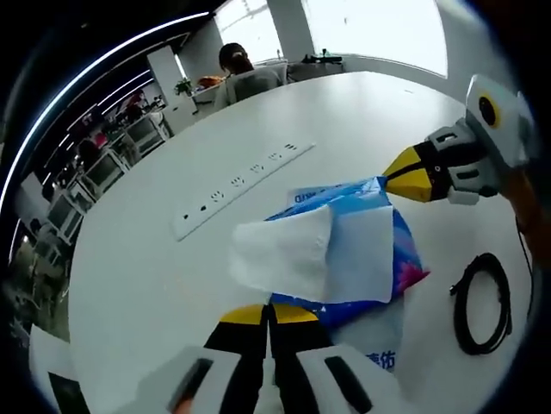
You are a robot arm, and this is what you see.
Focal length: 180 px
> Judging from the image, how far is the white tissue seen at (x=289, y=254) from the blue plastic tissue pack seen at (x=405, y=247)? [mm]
83 millimetres
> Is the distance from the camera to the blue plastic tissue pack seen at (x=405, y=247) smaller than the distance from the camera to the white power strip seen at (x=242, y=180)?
yep
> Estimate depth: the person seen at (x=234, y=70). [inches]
35.0 inches
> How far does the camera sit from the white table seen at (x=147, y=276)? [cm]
21.9 centimetres
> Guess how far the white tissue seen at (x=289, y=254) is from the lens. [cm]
9.9 centimetres
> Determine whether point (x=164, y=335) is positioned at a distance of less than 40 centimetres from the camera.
yep
